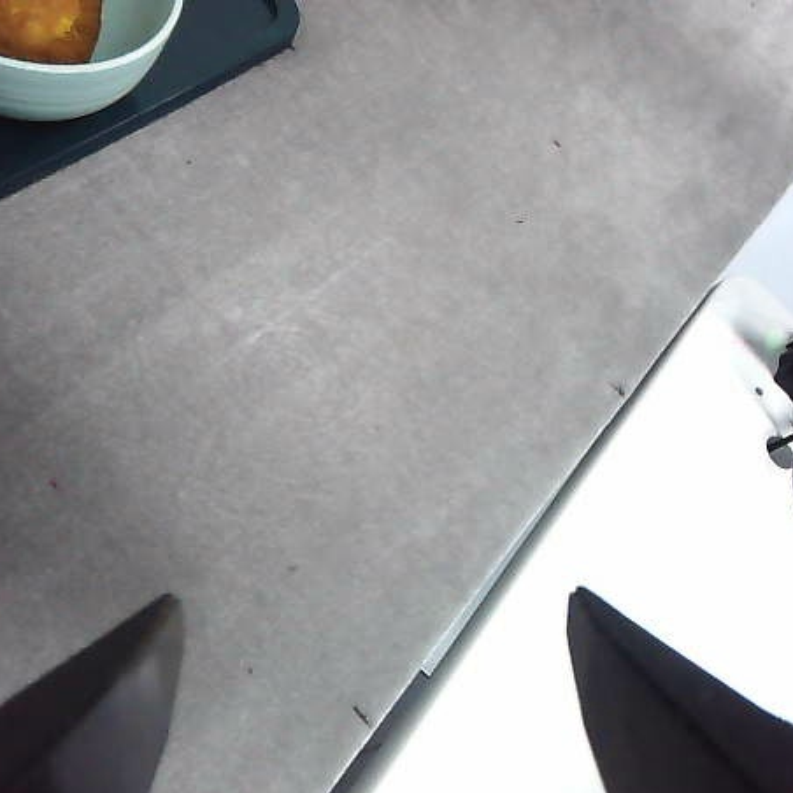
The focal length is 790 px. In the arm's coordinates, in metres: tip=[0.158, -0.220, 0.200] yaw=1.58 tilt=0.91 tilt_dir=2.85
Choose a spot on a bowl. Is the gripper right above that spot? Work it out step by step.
Bowl: pixel (69, 90)
Spot straight below the gripper: (189, 746)
Gap right in the picture ≈ -0.079 m
Gap up in the picture ≈ 0.216 m
Picture right, in the arm's axes = (cos(yaw), sin(yaw)) = (cos(1.58), sin(1.58)) = (-0.009, 1.000)
Picture up, in the arm's axes = (-sin(yaw), cos(yaw)) = (-1.000, -0.009)
Move = gap right · picture right + gap up · picture up = -0.079 · (-0.009, 1.000) + 0.216 · (-1.000, -0.009) = (-0.215, -0.081) m
Goal = tip + move = (0.158, -0.220) + (-0.215, -0.081) = (-0.057, -0.301) m
Distance to move = √((-0.215)² + (-0.081)²) = 0.230 m
Lined up (within 0.02 m)? 0.230 ≥ 0.02, so no
